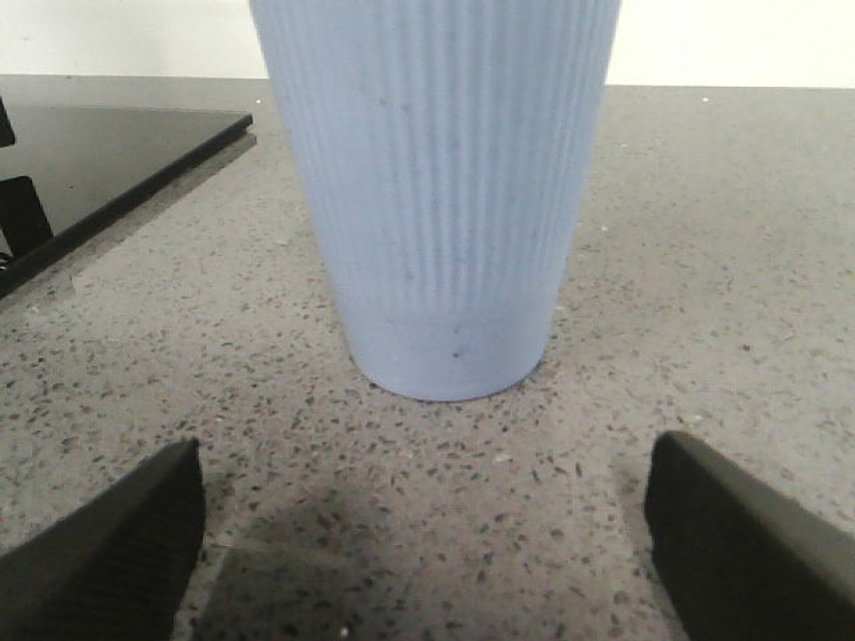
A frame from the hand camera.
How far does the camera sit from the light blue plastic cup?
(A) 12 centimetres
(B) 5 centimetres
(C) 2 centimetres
A

